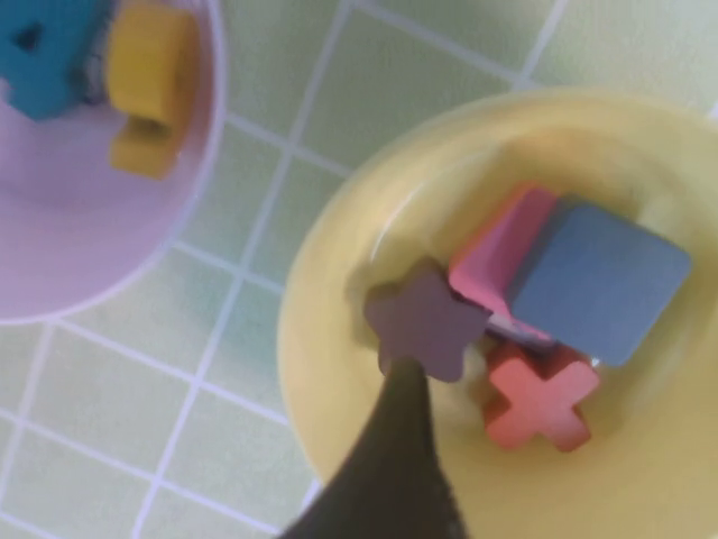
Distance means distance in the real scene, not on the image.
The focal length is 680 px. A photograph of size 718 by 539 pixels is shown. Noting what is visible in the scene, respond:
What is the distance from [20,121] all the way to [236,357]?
9.3 cm

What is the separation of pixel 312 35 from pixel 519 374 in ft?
0.351

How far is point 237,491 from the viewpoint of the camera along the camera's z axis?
229 mm

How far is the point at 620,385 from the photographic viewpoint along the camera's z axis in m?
0.195

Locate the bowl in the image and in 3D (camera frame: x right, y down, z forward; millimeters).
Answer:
(327, 281), at (-6, 1, 181)

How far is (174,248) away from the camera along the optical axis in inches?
8.08

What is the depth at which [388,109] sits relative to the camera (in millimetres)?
184

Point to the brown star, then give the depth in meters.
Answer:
[425,320], 0.182 meters

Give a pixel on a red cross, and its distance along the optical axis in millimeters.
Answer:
(539, 399), 189 millimeters

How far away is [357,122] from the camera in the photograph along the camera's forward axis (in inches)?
7.33

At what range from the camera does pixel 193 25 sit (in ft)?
0.565

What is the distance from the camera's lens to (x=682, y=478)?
0.175 metres

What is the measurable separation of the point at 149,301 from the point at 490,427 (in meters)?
0.110

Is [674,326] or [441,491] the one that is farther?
[674,326]

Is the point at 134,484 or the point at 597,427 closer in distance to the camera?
the point at 597,427

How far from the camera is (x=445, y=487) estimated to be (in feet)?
0.245

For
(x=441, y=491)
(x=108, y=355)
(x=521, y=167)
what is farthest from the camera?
(x=108, y=355)

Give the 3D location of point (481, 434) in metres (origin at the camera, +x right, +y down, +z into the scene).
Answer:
(0.039, 0.046, 0.201)

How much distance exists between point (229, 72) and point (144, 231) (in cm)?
5.0

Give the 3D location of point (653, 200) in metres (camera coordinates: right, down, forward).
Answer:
(0.077, -0.020, 0.174)
